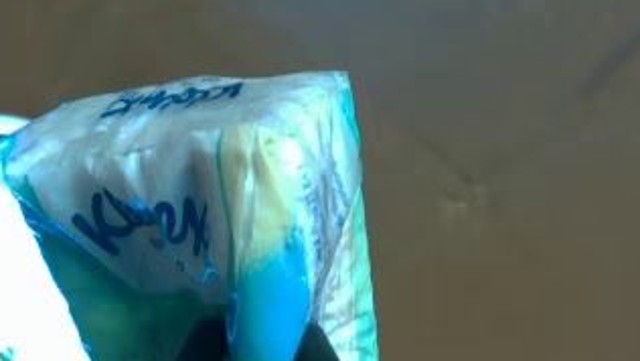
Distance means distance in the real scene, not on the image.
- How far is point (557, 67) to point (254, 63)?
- About 102mm apart.
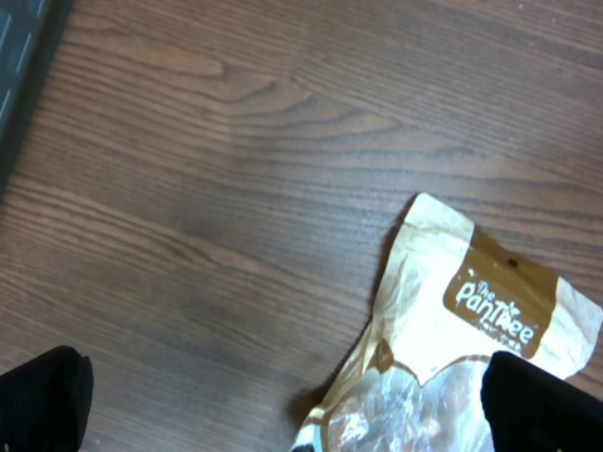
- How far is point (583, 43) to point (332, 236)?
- About 226mm apart.
